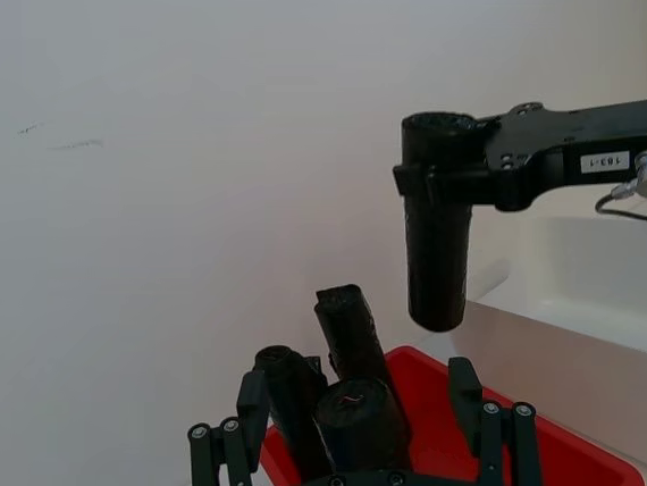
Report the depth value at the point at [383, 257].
approximately 53.7 centimeters
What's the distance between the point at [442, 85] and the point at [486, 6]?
approximately 12.4 centimeters
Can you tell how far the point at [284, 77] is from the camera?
approximately 45.7 centimeters
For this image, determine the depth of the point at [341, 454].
approximately 24.7 centimeters
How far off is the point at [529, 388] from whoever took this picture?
approximately 39.8 centimeters
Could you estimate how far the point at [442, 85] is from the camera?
approximately 54.1 centimeters
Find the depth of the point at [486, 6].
approximately 55.2 centimeters
